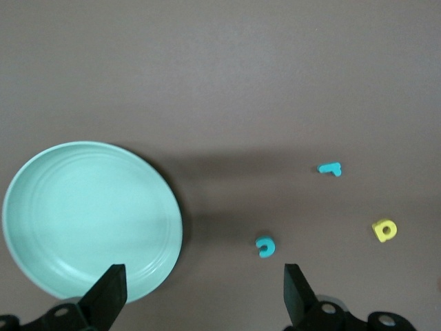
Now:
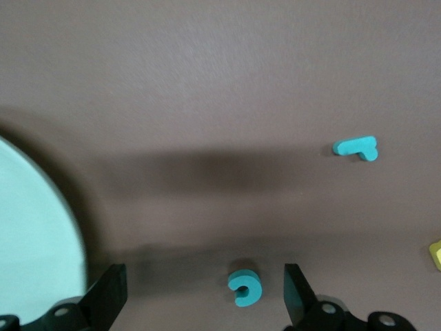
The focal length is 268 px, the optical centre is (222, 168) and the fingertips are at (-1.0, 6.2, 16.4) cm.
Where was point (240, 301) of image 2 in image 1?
[262, 253]
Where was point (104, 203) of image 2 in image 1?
[181, 183]
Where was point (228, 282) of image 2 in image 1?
[255, 242]
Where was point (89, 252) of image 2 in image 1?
[182, 213]
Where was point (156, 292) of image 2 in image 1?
[213, 243]
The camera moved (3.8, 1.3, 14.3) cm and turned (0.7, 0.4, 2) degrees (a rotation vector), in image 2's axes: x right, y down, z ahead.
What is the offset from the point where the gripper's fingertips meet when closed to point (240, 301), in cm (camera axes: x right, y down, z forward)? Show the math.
Same point in image 1: (262, 253)
Lens distortion: small
Without the rotation = (262, 253) rotated by (-0.7, -0.4, -2) degrees = (263, 255)
Shift in y = 255 - 301 = -46 px
Pixels from centre = 255 - 168 = 87 px
Depth = (focal length * move down - pixels from centre * move ahead) / shift = (268 * 1.3 - 87 * 14.3) / (-46) = (348.4 - 1244.1) / (-46) = -895.7 / (-46) = 19.5 cm
Right of the camera = (x - centre x) * depth / focal length = (240 - 222) * 19.5 / 268 = 1.3 cm
Down from the camera = (y - centre y) * depth / focal length = (301 - 168) * 19.5 / 268 = 9.7 cm
From the fingertips = (right, down, depth) - fingertips = (1.3, 9.7, 19.5) - (-1.0, 6.2, 16.4) = (2.3, 3.5, 3.1) cm
Between the fingers? no
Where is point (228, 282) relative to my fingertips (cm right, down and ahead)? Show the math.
Same point in image 1: (255, 242)
Lens distortion: small
Without the rotation = (255, 242) rotated by (-0.7, -0.4, -2) degrees = (256, 244)
Shift in y = 244 - 282 = -38 px
Pixels from centre = 244 - 168 = 76 px
Depth = (focal length * move down - pixels from centre * move ahead) / shift = (268 * 1.3 - 76 * 14.3) / (-38) = (348.4 - 1086.8) / (-38) = -738.4 / (-38) = 19.4 cm
Right of the camera = (x - centre x) * depth / focal length = (228 - 222) * 19.4 / 268 = 0.4 cm
Down from the camera = (y - centre y) * depth / focal length = (282 - 168) * 19.4 / 268 = 8.3 cm
From the fingertips = (right, down, depth) - fingertips = (0.4, 8.3, 19.4) - (-1.0, 6.2, 16.4) = (1.4, 2.1, 3.0) cm
Between the fingers? no
